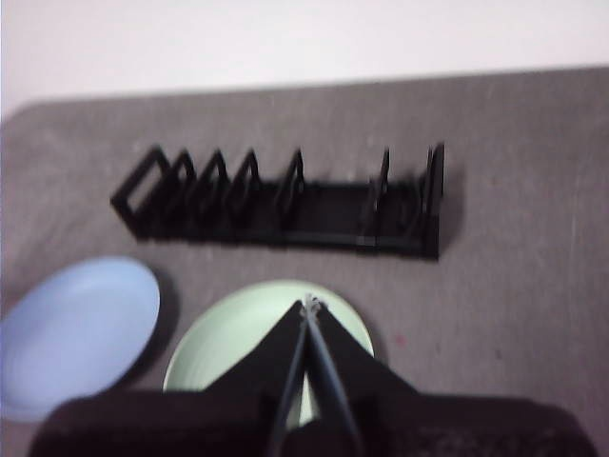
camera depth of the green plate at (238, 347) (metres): 0.451
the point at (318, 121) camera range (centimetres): 72.2
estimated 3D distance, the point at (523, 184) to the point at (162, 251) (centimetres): 47.0
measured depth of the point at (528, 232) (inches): 18.9
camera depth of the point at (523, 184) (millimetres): 530
